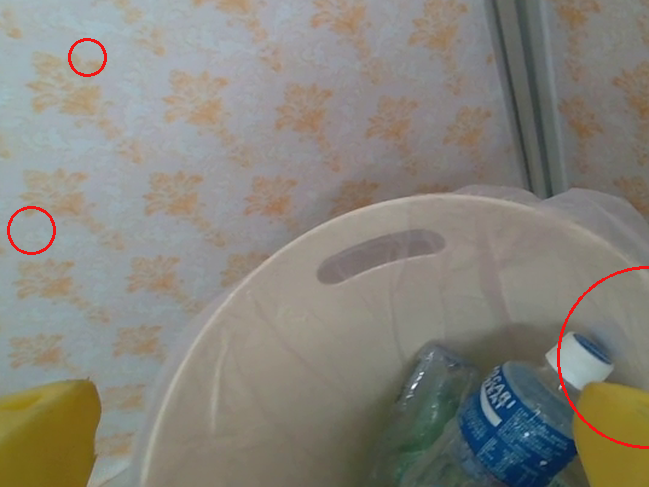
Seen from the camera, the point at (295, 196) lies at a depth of 48 centimeters.
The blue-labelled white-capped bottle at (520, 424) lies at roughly 27 centimeters from the camera.
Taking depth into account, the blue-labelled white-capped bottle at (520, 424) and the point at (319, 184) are 29 centimeters apart.
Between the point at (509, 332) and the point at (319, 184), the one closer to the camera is the point at (509, 332).
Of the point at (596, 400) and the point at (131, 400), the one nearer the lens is the point at (596, 400).
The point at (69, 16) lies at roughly 32 centimeters from the camera.
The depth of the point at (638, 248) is 21 centimeters.
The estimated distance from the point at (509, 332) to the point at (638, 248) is 16 centimeters.
